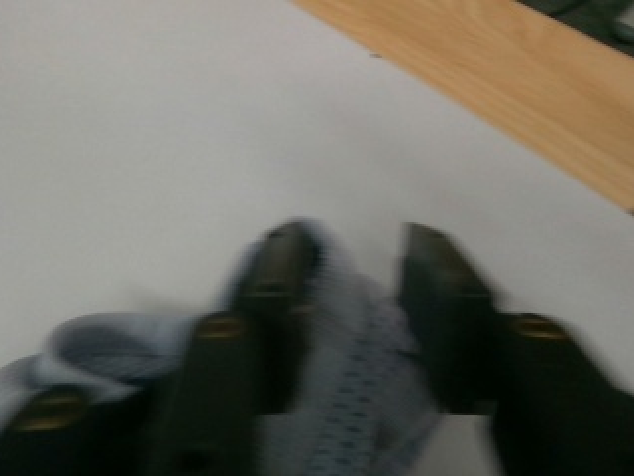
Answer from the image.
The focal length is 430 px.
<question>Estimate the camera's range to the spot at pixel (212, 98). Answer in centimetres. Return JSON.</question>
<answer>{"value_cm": 20.4}</answer>
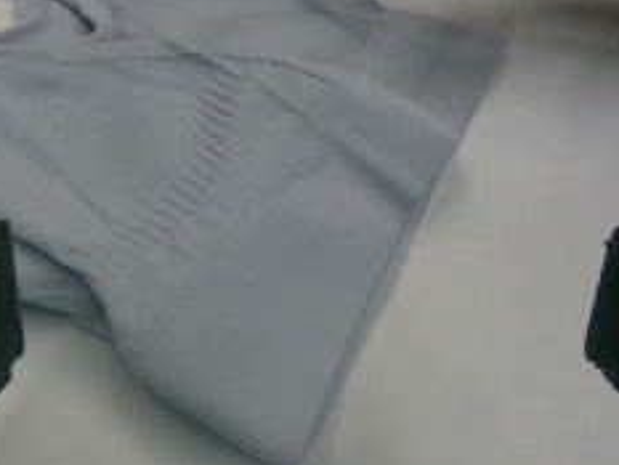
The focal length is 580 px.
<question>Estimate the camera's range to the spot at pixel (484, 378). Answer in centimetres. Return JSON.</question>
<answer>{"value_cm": 20.4}</answer>
